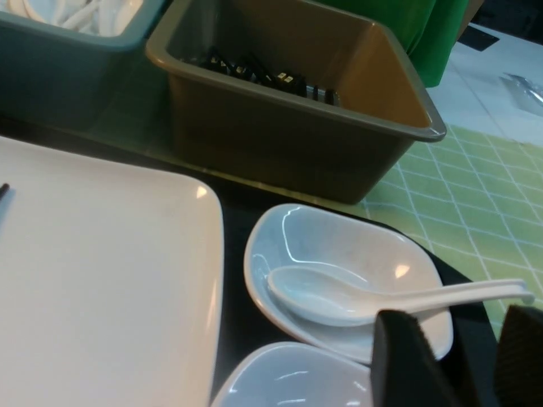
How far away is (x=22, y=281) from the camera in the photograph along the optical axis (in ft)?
0.892

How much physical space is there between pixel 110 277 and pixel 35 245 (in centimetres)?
4.8

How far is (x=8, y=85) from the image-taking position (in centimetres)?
36.4

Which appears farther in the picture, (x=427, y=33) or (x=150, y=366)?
(x=427, y=33)

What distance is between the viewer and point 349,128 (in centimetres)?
34.9

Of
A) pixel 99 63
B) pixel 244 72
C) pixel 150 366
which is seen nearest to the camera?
pixel 150 366

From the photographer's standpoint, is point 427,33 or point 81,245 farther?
point 427,33

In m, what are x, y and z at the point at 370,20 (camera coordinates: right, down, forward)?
(0.104, -0.193, 0.546)

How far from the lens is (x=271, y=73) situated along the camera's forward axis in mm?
582

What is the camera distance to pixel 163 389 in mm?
240

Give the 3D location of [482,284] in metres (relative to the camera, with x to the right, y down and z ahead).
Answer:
(0.129, 0.050, 0.315)

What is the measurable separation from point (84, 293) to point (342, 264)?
0.153 metres

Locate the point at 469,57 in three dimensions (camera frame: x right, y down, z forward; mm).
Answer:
(333, -246, 871)

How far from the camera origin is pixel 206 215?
0.329 meters

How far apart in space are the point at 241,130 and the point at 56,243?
0.144m

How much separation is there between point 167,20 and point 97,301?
0.778 feet

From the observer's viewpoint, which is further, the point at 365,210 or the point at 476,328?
the point at 365,210

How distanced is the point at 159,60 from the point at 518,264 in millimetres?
303

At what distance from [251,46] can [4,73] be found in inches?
11.13

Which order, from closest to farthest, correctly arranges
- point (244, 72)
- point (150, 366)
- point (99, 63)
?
point (150, 366) < point (99, 63) < point (244, 72)

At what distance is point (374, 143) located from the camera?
0.358m

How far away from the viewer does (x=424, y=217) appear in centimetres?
42.2

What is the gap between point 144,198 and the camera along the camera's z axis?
33.6 cm
